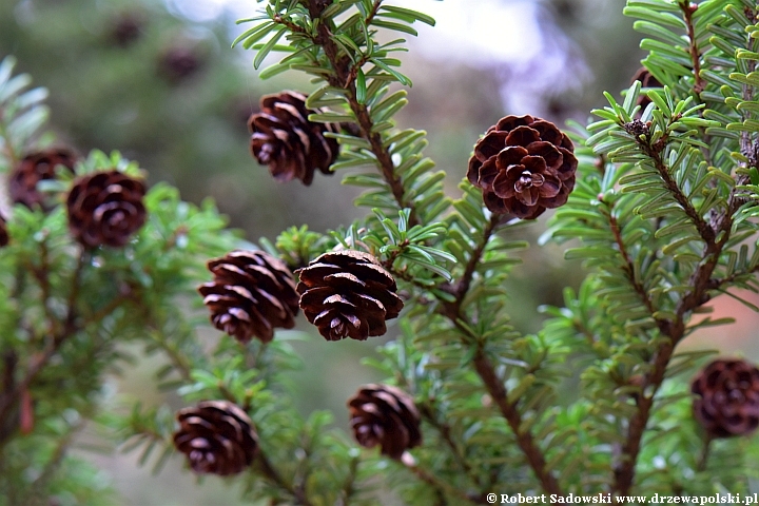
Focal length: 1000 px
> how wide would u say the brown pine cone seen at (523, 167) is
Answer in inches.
Probably around 0.8 inches.
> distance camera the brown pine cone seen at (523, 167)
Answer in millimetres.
It's 196 millimetres away.
